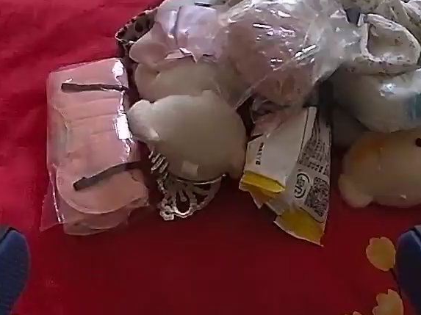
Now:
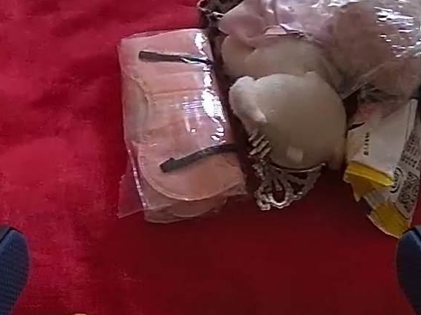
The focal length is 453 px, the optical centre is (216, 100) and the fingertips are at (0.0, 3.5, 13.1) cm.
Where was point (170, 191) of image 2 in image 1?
[82, 206]
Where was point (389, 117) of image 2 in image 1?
[283, 126]
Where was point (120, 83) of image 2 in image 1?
[47, 113]
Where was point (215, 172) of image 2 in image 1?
[120, 187]
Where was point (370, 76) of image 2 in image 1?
[253, 90]
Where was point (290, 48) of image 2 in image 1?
[187, 69]
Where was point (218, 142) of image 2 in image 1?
[124, 160]
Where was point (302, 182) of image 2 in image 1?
[205, 193]
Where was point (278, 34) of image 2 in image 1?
[177, 58]
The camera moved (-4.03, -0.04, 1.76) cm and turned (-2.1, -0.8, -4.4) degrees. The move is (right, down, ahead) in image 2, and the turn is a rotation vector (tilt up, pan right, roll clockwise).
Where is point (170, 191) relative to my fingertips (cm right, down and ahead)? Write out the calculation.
Match in image 1: (82, 206)
Lens distortion: too large to triangulate
Estimated depth ≈ 16.8 cm
Right of the camera = (x − centre x) × depth ÷ focal length = (170 − 216) × 16.8 ÷ 453 = -1.7 cm
Down from the camera = (y − centre y) × depth ÷ focal length = (191 − 100) × 16.8 ÷ 453 = 3.4 cm
From the fingertips = (right, down, depth) − fingertips = (-1.7, 3.4, 16.8) − (0.0, 3.5, 13.1) = (-1.7, -0.1, 3.7) cm
Would the fingertips close on that exact spot? no
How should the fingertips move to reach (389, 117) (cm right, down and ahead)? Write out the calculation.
Match in image 1: (283, 126)
Lens distortion: too large to triangulate
Estimated depth ≈ 18.0 cm
Right of the camera ≈ 7.3 cm
Down from the camera ≈ 0.7 cm
From the fingertips = (right, down, depth) − fingertips = (7.3, 0.7, 18.0) − (0.0, 3.5, 13.1) = (7.3, -2.8, 4.9) cm
Would the fingertips close on that exact spot? no
